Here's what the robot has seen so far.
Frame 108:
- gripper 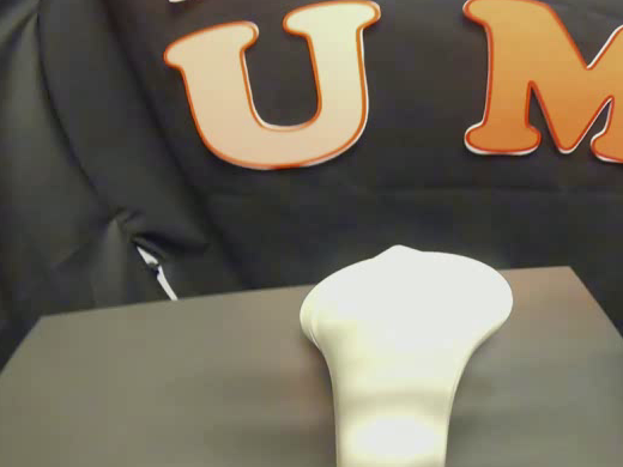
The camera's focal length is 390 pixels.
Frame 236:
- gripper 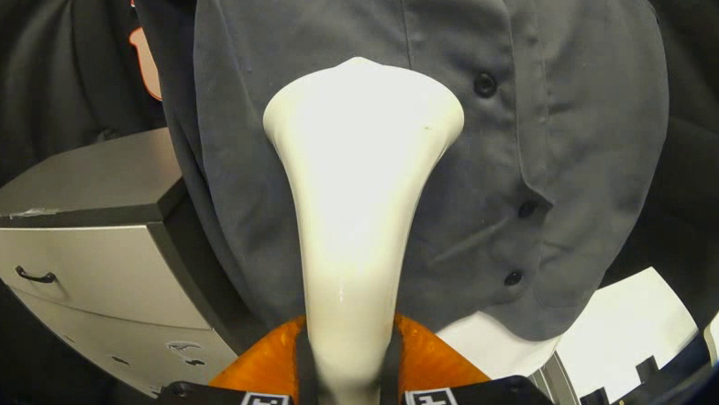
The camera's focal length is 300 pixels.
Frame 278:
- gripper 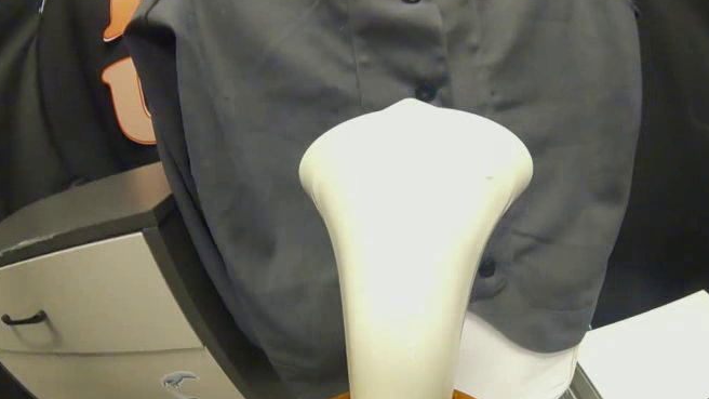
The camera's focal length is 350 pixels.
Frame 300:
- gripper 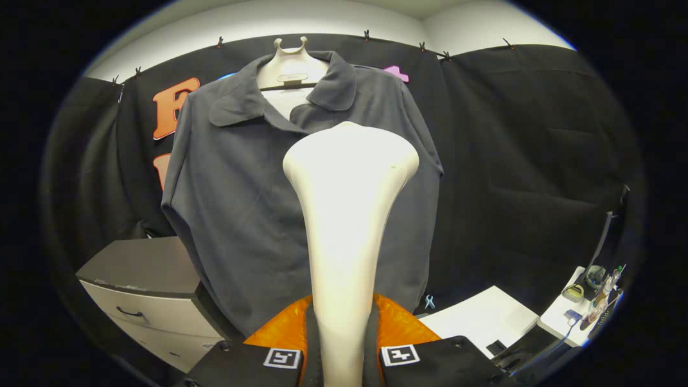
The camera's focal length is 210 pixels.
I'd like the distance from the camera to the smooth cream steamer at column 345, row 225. Around 11.5 cm.
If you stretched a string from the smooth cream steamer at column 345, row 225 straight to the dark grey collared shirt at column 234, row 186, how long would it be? I get 22.2 cm.
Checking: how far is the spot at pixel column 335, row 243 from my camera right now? The spot at pixel column 335, row 243 sits about 11.2 cm away.
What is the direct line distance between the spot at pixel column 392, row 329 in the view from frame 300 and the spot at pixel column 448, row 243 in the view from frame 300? I'd say 132.2 cm.
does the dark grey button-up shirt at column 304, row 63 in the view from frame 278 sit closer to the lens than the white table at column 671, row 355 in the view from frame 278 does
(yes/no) yes
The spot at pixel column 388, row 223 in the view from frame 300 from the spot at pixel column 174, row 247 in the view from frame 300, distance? About 53.7 cm apart.
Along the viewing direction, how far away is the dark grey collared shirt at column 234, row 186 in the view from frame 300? 26.9 cm.
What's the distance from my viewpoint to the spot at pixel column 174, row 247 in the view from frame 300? The depth is 40.4 cm.
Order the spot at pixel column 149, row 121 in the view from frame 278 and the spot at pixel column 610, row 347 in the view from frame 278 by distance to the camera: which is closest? That would be the spot at pixel column 610, row 347 in the view from frame 278.
